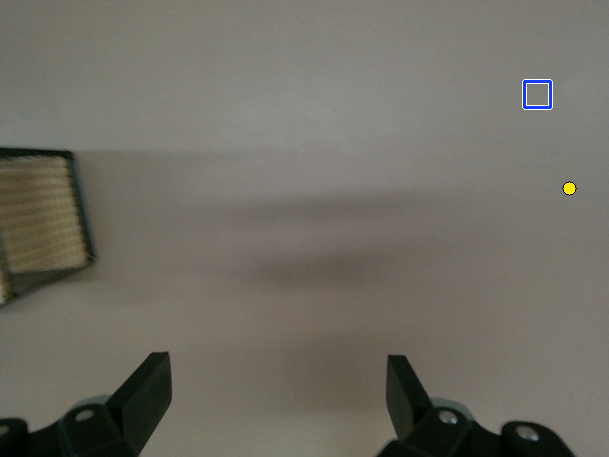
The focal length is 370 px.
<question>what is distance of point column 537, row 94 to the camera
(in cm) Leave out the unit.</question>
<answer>47.1</answer>
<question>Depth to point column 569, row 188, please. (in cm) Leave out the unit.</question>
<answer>49.3</answer>
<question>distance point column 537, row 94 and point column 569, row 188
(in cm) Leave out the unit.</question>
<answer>13.4</answer>
